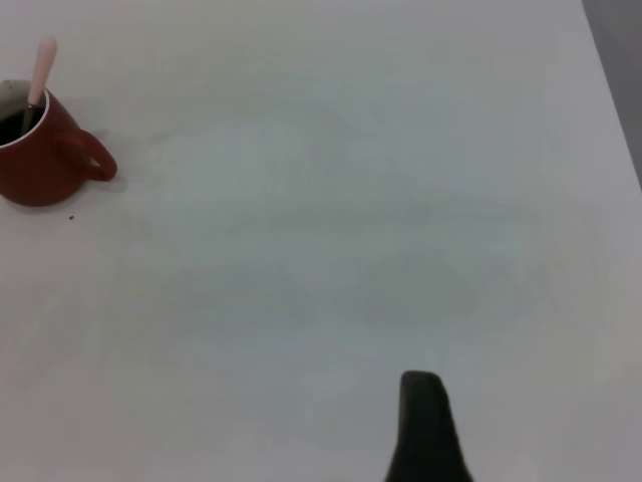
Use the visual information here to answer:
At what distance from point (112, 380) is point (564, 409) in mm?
352

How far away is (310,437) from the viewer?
464 mm

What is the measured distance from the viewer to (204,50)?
2.212ft

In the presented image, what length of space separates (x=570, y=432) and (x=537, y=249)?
158mm

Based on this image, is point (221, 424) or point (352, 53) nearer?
point (221, 424)

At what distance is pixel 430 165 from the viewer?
59.0 cm

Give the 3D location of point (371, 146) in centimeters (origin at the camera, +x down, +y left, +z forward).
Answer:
(-9.9, -5.5, 60.2)

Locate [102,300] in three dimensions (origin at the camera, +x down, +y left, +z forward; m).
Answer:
(0.047, 0.182, 0.525)

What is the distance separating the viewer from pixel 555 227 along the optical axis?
0.551 m

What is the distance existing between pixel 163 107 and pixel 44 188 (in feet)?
0.492

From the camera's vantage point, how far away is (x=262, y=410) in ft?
1.559

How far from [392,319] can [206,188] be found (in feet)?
0.713

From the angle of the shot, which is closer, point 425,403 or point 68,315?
point 425,403

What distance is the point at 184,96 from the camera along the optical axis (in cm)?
64.1

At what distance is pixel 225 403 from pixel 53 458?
0.131 metres

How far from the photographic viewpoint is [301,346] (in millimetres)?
500

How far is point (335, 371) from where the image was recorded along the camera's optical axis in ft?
1.604

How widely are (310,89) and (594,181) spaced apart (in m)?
0.293

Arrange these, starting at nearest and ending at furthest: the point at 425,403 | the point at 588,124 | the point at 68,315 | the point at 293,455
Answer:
the point at 425,403, the point at 293,455, the point at 68,315, the point at 588,124

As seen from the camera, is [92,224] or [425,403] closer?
[425,403]

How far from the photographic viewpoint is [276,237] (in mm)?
553

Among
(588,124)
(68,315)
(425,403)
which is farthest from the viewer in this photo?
(588,124)

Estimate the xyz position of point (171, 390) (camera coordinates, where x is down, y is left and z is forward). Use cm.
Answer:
(11.4, 11.4, 48.5)
